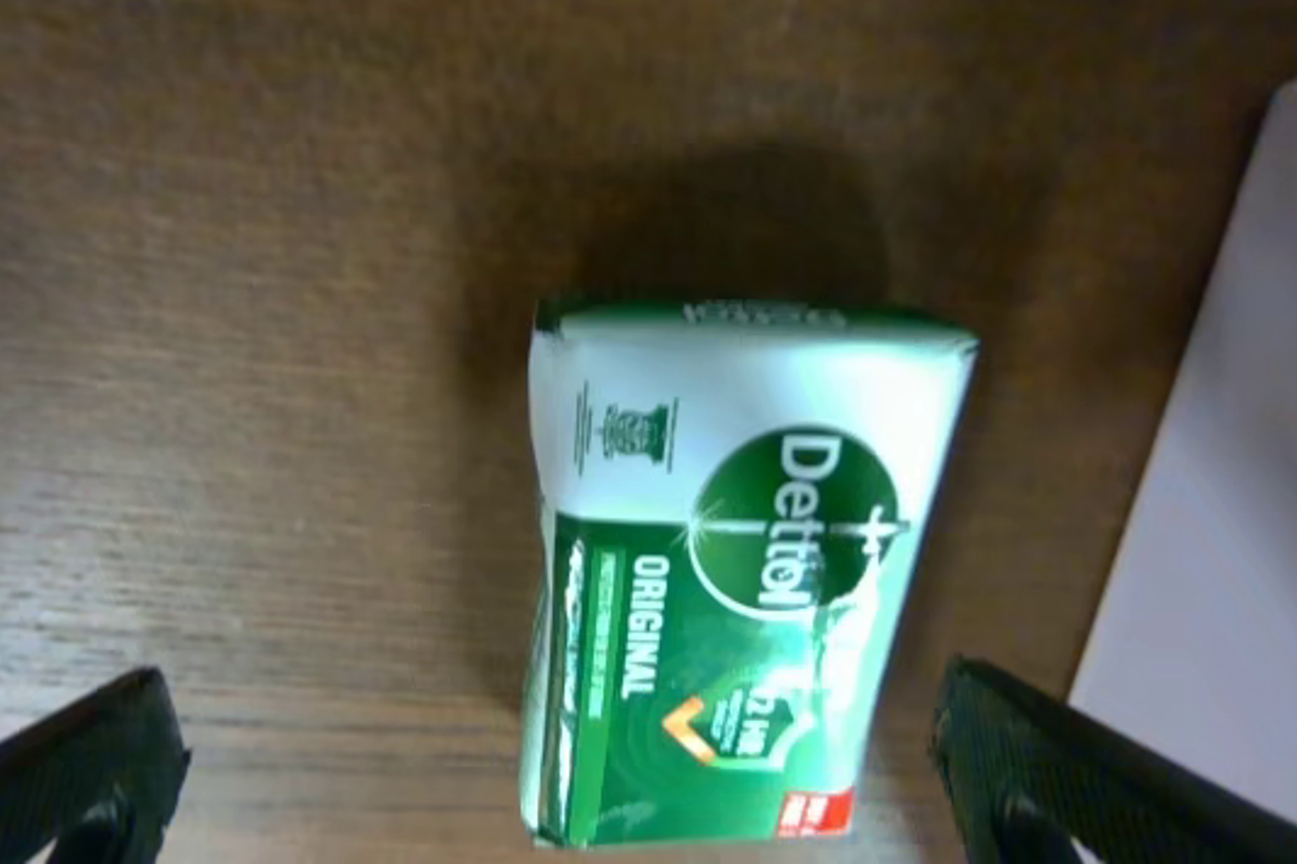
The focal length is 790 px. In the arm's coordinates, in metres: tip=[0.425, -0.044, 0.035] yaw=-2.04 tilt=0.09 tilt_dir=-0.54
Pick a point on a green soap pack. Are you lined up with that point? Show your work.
Green soap pack: at (745, 417)
Where the gripper would land: (560, 634)
Error right in the image ≈ 0.023 m
Error up in the image ≈ 0.032 m
Image right, in the arm's axes = (cos(yaw), sin(yaw)) = (cos(-2.04), sin(-2.04)) = (-0.452, -0.892)
Image up, in the arm's axes = (-sin(yaw), cos(yaw)) = (0.892, -0.452)
Move = error right × image right + error up × image up = 0.023 × (-0.452, -0.892) + 0.032 × (0.892, -0.452) = (0.018, -0.035) m
New position = tip + move = (0.425, -0.044) + (0.018, -0.035) = (0.443, -0.079) m
Distance to move = √(0.018² + (-0.035)²) = 0.039 m
Lined up (within 0.02 m)? 0.039 ≥ 0.02, so no
